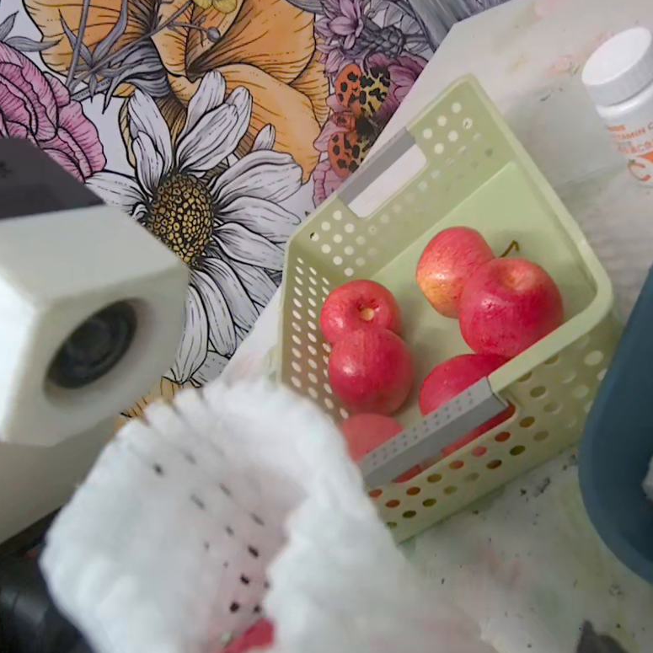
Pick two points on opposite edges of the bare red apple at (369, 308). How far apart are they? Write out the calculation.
True size ≈ 5.9 cm
Opposite edges: (320, 316), (397, 304)
Apparent size = sqrt((397 - 320)^2 + (316 - 304)^2) = 78 px
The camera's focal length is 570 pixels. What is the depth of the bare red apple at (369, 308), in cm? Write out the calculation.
Depth = focal length * true size / apparent size = 570 * 5.9 / 78 = 43.1 cm
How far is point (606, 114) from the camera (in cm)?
33.6
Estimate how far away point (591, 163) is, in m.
0.417
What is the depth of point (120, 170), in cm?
62.2
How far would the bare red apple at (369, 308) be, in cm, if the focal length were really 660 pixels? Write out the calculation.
Depth = focal length * true size / apparent size = 660 * 5.9 / 78 = 49.9 cm
